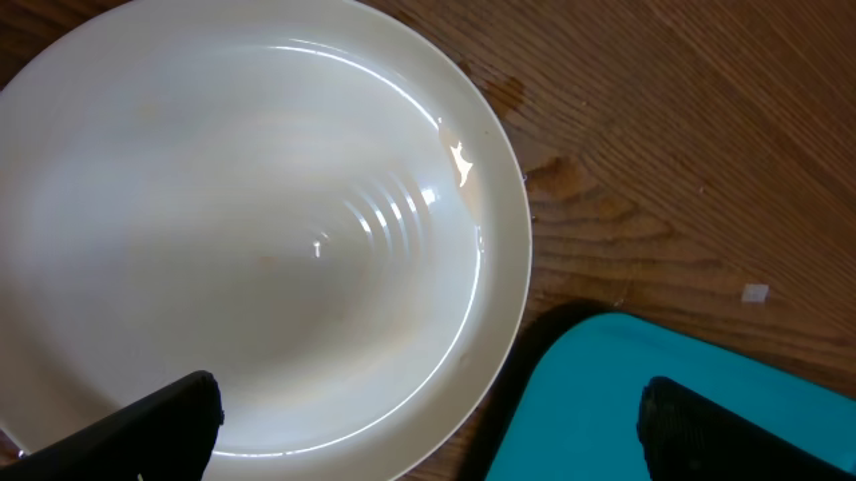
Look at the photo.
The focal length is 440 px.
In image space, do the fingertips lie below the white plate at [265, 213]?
Yes.
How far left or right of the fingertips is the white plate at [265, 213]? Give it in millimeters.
Just about 63 millimeters left.
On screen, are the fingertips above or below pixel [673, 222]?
The fingertips appear below pixel [673, 222] in the picture.
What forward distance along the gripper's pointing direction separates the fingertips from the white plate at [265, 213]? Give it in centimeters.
About 8.3 centimeters.
